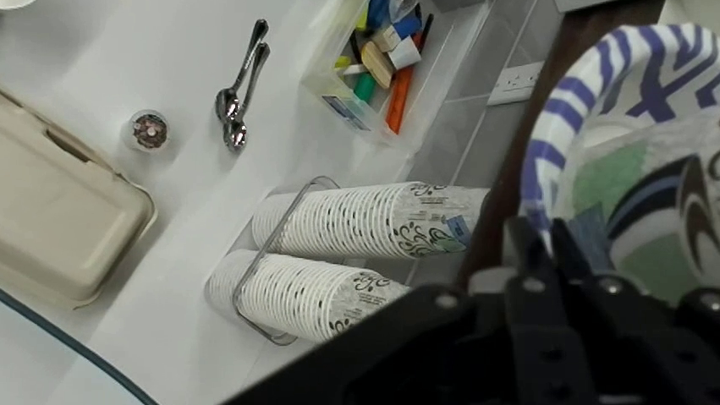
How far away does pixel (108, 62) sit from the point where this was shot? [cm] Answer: 77.2 cm
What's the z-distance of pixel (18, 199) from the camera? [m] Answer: 0.642 m
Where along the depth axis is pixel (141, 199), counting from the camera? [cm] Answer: 73.0 cm
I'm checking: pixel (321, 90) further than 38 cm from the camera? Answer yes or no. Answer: yes
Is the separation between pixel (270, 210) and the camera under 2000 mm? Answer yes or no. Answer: yes
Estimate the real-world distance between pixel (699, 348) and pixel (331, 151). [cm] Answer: 89.5 cm
